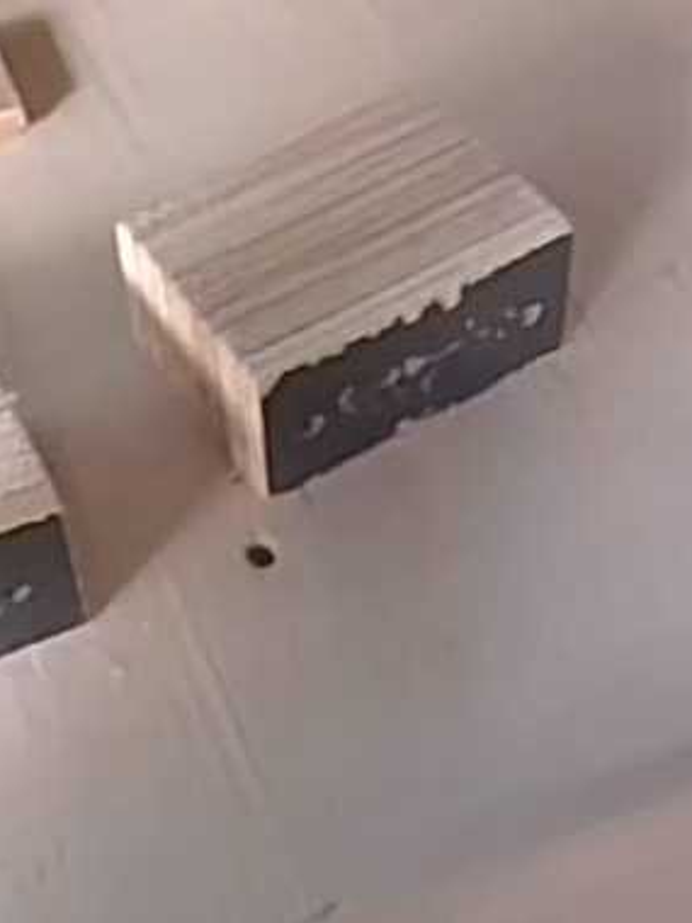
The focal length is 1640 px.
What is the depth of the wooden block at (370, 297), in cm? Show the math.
Edge pixels: (183, 369), (534, 185)
Real size: about 13.3 cm
Size in pixels = sqrt((534 - 183)^2 + (369 - 185)^2) = 396 px
Distance from the camera = focal length * real size / size in pixels = 1640 * 13.3 / 396 = 55.1 cm
